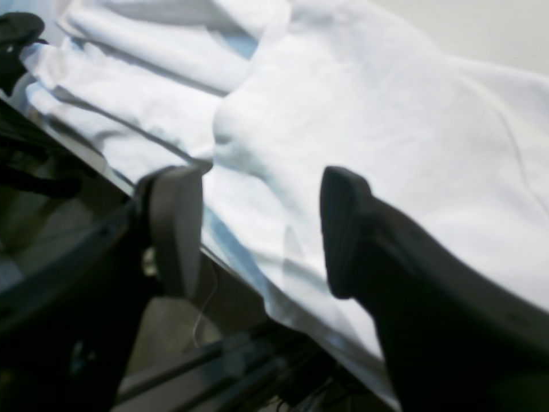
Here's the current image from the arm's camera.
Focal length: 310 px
Estimate the distance between the camera and the surface at (175, 320).
The camera is 1193mm from the surface at (175, 320).
is the surface at (408, 236) more distant from the lens than the surface at (471, 68)
No.
Camera-to-surface at (251, 31) range?
I'd estimate 258mm.
